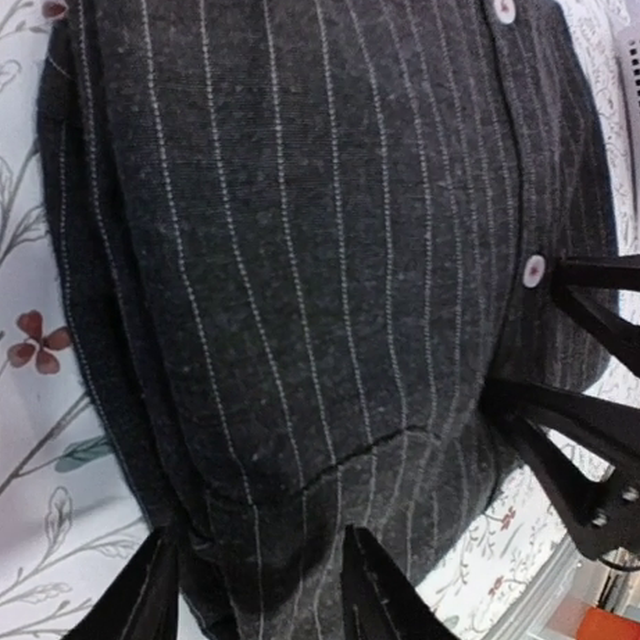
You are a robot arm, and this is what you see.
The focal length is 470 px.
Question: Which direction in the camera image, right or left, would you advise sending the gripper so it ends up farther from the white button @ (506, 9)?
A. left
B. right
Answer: A

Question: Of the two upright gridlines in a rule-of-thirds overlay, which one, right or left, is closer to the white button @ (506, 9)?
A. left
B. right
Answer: B

